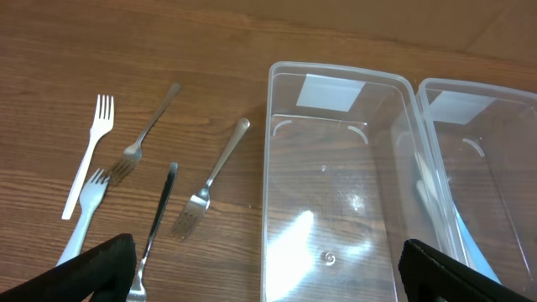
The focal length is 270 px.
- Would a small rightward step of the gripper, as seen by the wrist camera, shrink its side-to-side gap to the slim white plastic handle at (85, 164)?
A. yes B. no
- B. no
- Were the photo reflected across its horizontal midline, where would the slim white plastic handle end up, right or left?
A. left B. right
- A. left
